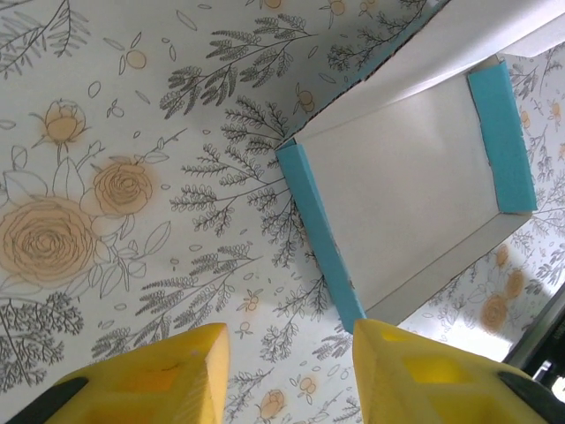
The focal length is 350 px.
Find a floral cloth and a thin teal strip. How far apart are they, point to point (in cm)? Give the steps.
Floral cloth: at (152, 225), depth: about 18.1 cm
Thin teal strip: at (491, 86), depth: about 27.9 cm
Difference in the image plane: about 26.3 cm
Depth difference = 27.9 - 18.1 = 9.8 cm
Distance = sqrt(difference in the image plane^2 + depth difference^2) = sqrt(26.3^2 + 9.8^2) = 28.1 cm
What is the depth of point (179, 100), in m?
0.183
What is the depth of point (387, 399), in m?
0.064
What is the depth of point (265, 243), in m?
0.211
